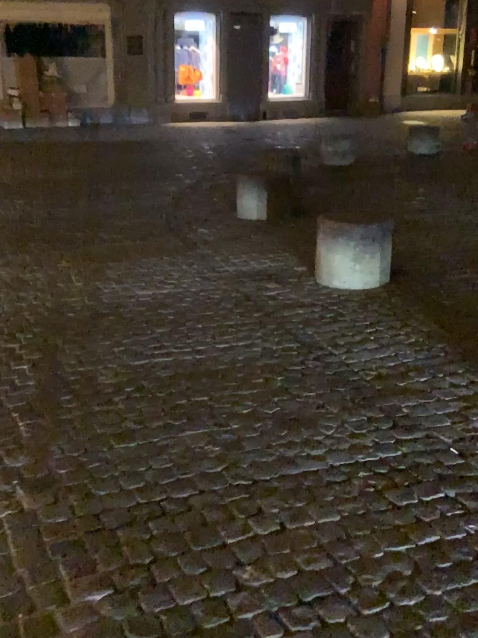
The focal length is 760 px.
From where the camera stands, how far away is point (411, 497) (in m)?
2.57

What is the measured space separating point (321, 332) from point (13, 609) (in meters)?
2.43

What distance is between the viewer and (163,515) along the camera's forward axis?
241 centimetres

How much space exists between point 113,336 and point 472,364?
5.83ft

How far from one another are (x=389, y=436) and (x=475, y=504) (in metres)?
0.50

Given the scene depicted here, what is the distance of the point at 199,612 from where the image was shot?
6.54 feet

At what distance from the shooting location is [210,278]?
4.98 m

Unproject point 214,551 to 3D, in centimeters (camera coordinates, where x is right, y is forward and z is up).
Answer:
(-7, 225, -68)

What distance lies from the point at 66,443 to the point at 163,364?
0.84 metres

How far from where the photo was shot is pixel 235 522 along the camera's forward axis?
2392mm

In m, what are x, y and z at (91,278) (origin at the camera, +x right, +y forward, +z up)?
(-0.96, 4.92, 0.26)

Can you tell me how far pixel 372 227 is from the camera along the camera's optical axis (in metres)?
4.97

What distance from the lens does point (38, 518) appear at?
2373mm

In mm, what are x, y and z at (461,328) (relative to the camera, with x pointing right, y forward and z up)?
(1181, 4110, -50)

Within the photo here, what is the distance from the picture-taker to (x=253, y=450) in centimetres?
283

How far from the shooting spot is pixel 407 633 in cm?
195
